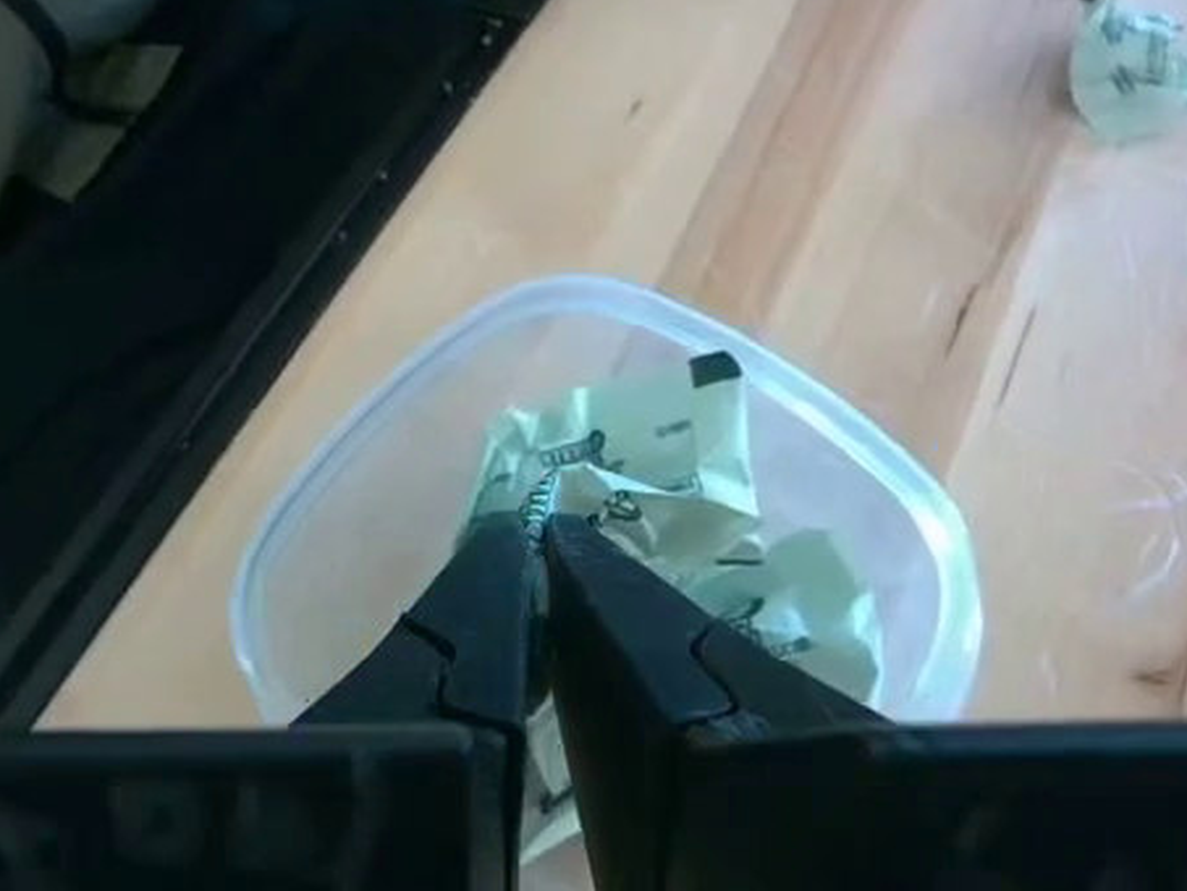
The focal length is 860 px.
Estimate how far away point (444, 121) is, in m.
0.24
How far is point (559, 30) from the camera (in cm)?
24.5
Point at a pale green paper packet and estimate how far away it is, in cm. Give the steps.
Pixel: (1138, 82)
Opposite edges: (1130, 9), (1166, 129)
Size in the image = √((1166 - 1130)² + (129 - 9)²) = 125 px
Actual size ≈ 3.0 cm
Distance = focal length × actual size / size in the image = 860 × 3.0 / 125 = 20.6 cm
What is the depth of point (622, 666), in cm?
7.3
